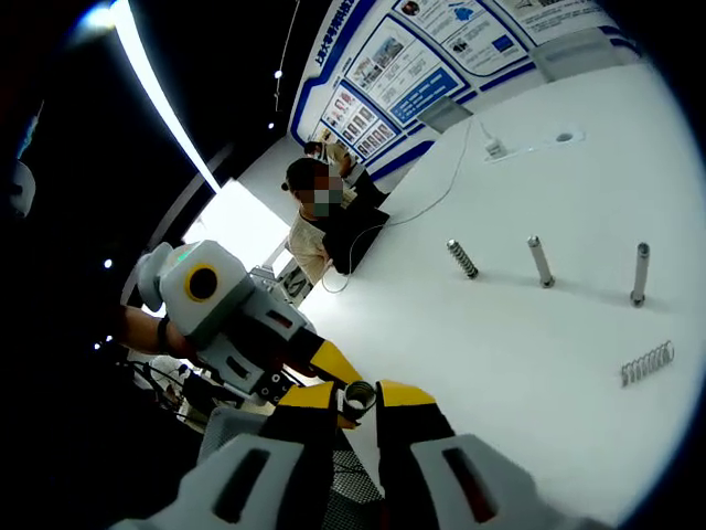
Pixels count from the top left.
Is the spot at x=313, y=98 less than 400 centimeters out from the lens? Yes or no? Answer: yes
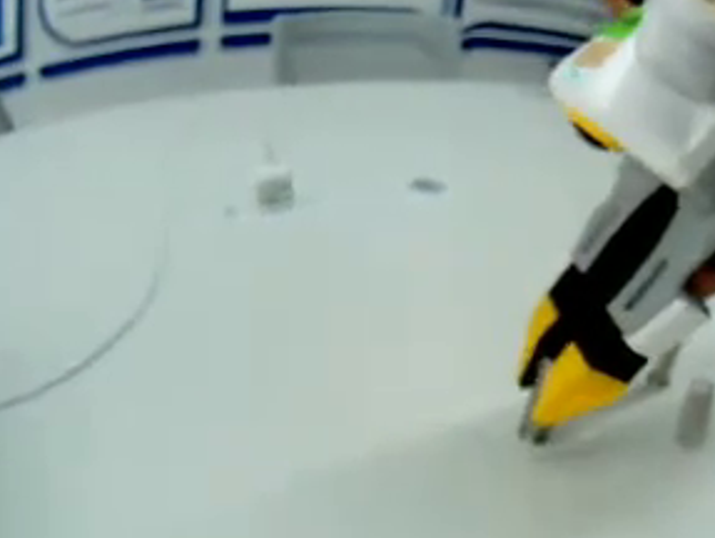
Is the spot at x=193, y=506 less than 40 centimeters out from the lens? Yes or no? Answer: yes
